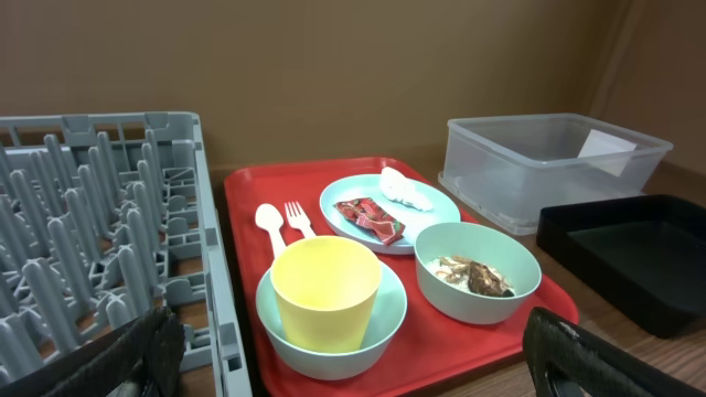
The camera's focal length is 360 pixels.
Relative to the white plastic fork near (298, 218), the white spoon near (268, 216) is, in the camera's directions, 0.036 m left, 0.003 m up and 0.005 m back.
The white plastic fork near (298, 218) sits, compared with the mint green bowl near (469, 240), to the left in the photo.
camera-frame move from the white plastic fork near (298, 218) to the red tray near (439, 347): 0.142 m right, 0.102 m down and 0.145 m back
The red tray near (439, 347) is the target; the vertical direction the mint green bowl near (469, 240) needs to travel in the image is down.
